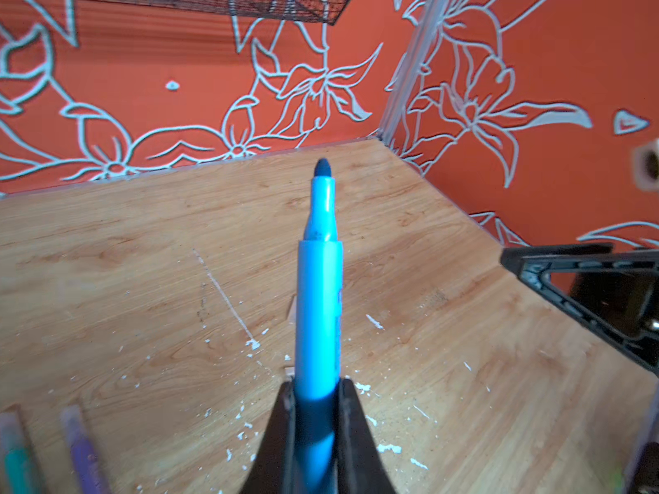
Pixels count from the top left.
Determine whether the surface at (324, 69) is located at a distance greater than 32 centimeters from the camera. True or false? true
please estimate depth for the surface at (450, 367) Somewhere near 40.4 centimeters.
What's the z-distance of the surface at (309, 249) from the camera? Its depth is about 8.6 centimeters.
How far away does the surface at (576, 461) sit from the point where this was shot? The camera is 36.6 centimeters from the surface at (576, 461).
